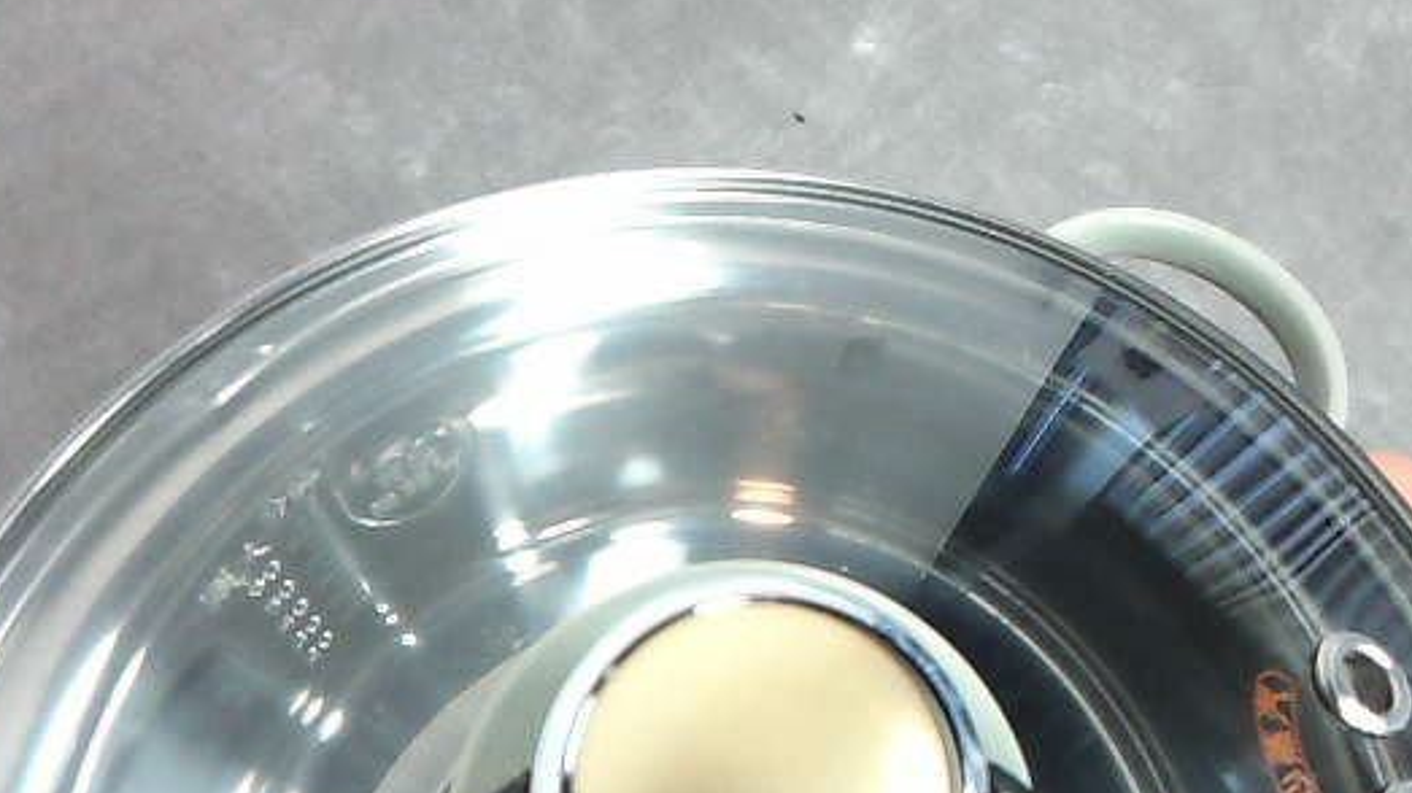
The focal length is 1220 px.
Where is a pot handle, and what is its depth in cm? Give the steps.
Pixel: (1175, 238)
Edges: (1105, 209), (1346, 368)
Size in the image = sqrt((1346 - 1105)^2 + (368 - 209)^2) = 289 px
Real size: about 5.3 cm
Depth = focal length * real size / size in the image = 1220 * 5.3 / 289 = 22.4 cm
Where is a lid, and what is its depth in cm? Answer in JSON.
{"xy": [303, 589], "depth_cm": 21.3}
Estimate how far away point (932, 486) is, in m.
0.24
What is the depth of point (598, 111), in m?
0.39
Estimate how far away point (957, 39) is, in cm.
41.4
